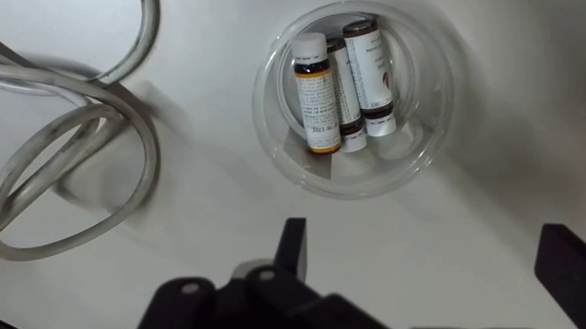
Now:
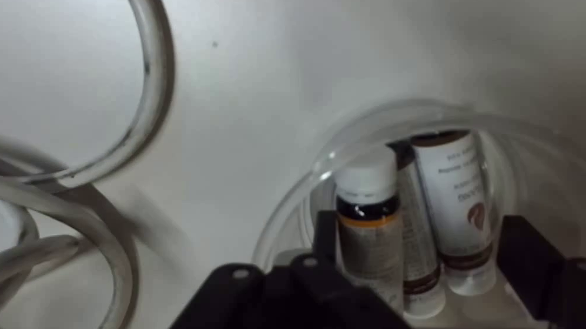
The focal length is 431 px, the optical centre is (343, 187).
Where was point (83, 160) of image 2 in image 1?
[112, 65]
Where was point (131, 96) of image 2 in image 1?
[135, 18]
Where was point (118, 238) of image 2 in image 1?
[142, 117]
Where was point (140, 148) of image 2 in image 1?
[146, 53]
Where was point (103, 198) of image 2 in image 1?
[128, 91]
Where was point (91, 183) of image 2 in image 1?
[119, 81]
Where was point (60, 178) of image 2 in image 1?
[101, 78]
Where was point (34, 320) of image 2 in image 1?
[96, 186]
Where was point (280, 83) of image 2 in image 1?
out of view
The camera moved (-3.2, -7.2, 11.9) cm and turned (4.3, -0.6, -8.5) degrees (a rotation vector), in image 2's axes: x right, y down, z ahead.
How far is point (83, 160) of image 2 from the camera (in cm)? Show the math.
Match in image 1: (112, 65)
Lens distortion: small
With the camera's turn undone = (112, 65) rotated by (-4.3, 0.6, 8.5) degrees = (140, 68)
Parallax in y = 68 - 160 = -92 px
Pixels from centre = 68 - 187 = -119 px
Depth = (focal length * move down - pixels from centre * move ahead) / parallax = (431 * (-7.2) - (-119) * 11.9) / (-92) = (-3103.2 - (-1416.1)) / (-92) = -1687.1 / (-92) = 18.3 cm
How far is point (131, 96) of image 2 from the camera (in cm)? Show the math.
Match in image 1: (135, 18)
Lens distortion: small
With the camera's turn undone = (135, 18) rotated by (-4.3, 0.6, 8.5) degrees = (170, 28)
Parallax in y = 28 - 96 = -68 px
Pixels from centre = 28 - 187 = -159 px
Depth = (focal length * move down - pixels from centre * move ahead) / parallax = (431 * (-7.2) - (-159) * 11.9) / (-68) = (-3103.2 - (-1892.1)) / (-68) = -1211.1 / (-68) = 17.8 cm
